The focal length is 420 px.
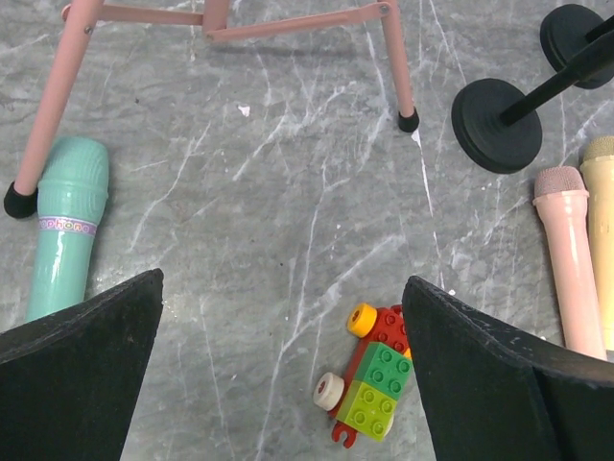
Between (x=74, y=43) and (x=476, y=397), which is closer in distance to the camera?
(x=476, y=397)

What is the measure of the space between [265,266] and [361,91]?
208 mm

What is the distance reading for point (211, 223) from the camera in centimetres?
34.6

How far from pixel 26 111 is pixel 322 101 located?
0.840ft

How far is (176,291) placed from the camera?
1.063ft

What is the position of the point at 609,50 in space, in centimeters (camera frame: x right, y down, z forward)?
(24.2, -14.4, 33.4)

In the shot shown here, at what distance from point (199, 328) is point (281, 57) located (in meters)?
0.27

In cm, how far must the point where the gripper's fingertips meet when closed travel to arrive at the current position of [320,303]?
21.4

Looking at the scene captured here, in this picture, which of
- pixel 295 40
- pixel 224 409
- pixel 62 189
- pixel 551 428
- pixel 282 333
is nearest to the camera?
pixel 551 428

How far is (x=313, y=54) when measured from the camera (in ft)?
1.37

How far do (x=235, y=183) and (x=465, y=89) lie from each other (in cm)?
27.5

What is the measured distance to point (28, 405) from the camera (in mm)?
75

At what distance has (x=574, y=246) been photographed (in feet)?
1.35

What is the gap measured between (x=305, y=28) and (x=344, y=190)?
14.4 centimetres

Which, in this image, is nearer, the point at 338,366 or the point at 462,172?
the point at 338,366

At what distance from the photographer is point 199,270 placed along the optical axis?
0.33 meters

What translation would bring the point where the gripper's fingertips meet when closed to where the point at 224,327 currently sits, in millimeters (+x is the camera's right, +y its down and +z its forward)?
(-57, 59, 179)

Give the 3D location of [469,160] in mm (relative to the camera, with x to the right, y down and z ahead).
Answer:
(173, -74, 445)

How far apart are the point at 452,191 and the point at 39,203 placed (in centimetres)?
36.5

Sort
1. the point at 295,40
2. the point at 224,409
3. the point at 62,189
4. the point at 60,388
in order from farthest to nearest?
the point at 295,40 → the point at 224,409 → the point at 62,189 → the point at 60,388

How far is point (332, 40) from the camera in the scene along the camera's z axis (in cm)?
43.0

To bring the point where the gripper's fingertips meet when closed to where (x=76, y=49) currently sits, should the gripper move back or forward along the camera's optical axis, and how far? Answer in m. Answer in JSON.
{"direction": "forward", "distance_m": 0.072}

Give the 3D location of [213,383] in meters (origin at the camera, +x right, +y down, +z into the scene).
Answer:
(-0.072, 0.118, 0.316)

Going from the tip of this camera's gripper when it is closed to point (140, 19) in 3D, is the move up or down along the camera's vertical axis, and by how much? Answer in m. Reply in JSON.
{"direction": "up", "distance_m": 0.158}

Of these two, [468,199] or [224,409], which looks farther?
[468,199]

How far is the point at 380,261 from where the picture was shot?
384 mm

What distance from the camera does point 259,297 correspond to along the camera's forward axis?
1.124 feet
